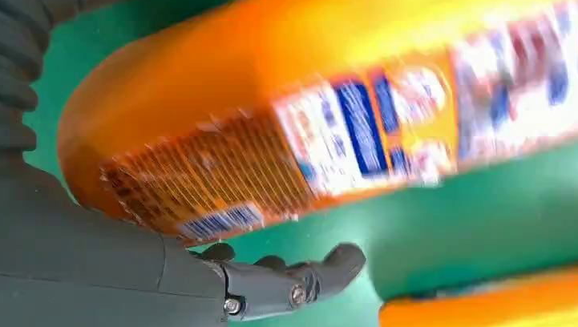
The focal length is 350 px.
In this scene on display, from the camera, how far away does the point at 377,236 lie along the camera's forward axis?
0.734 ft

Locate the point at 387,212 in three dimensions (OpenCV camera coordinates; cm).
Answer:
(5.8, 2.9, 20.7)

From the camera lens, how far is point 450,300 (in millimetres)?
263

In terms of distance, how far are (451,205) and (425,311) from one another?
10.6 centimetres

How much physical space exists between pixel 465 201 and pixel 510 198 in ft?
0.083

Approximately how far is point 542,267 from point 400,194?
0.155 m

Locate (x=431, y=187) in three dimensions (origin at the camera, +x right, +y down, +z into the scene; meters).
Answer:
(0.077, 0.013, 0.192)

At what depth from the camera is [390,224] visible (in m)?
0.216

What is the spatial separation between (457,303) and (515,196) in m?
0.102

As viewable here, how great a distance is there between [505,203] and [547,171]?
27 mm

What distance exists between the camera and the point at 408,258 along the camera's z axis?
0.245 m

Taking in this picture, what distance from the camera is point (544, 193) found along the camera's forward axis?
20.2 centimetres

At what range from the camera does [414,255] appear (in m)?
0.242

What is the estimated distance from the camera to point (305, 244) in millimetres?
228

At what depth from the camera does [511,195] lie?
202 millimetres

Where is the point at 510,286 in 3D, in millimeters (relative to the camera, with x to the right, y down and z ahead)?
(158, 88, 254)

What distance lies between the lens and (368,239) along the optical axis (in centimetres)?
22.6

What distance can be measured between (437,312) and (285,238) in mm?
133
